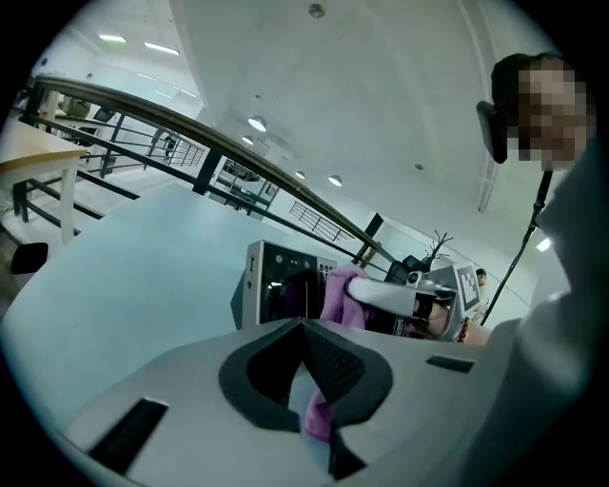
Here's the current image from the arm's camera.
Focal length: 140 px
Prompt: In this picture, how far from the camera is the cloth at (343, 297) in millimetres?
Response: around 152 millimeters

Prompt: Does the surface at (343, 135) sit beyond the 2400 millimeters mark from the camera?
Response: yes

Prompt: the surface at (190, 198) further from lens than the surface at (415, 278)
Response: yes

